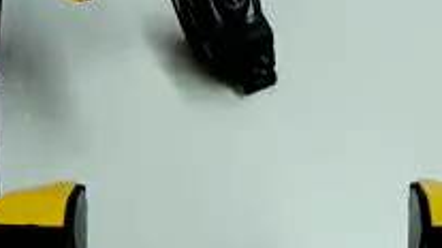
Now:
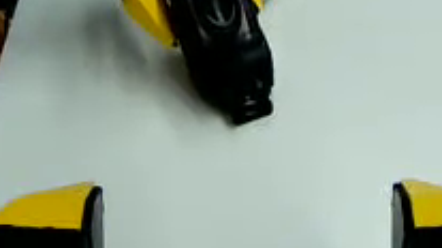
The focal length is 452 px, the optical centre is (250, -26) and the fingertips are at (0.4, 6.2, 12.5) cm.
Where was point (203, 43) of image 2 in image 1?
[217, 25]
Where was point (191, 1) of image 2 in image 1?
out of view
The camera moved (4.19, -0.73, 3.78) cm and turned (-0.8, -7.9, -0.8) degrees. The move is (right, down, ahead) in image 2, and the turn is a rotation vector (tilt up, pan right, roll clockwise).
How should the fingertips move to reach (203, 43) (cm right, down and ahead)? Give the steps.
In image 1: (217, 25)
Lens distortion: small
Without the rotation = (217, 25) rotated by (0.8, 7.9, 0.8) degrees = (279, 19)
Shift in x = 279 - 203 = 76 px
Pixels from centre = 279 - 250 = 29 px
Depth = (focal length * move right - pixels from centre * move ahead) / shift = (452 * 4.19 - 29 * 3.78) / 76 = (1893.88 - 109.62) / 76 = 1784.26 / 76 = 23.5 cm
Right of the camera = (x - centre x) * depth / focal length = (203 - 250) * 23.5 / 452 = -2.4 cm
Down from the camera = (y - centre y) * depth / focal length = (43 - (-26)) * 23.5 / 452 = 3.6 cm
From the fingertips = (right, down, depth) - fingertips = (-2.4, 3.6, 23.5) - (0.4, 6.2, 12.5) = (-2.8, -2.6, 11.0) cm
If I closed now, would that point be between the fingertips? no
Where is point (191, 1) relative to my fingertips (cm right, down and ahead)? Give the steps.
In image 1: out of view, so can't triangulate
Depth ~ 24.5 cm
Right of the camera = (x - centre x) * depth / focal length = (191 - 250) * 24.5 / 452 = -3.2 cm
Down from the camera = (y - centre y) * depth / focal length = (1 - (-26)) * 24.5 / 452 = 1.5 cm
From the fingertips = (right, down, depth) - fingertips = (-3.2, 1.5, 24.5) - (0.4, 6.2, 12.5) = (-3.6, -4.7, 12.0) cm
If I closed now, would that point be between the fingertips? no
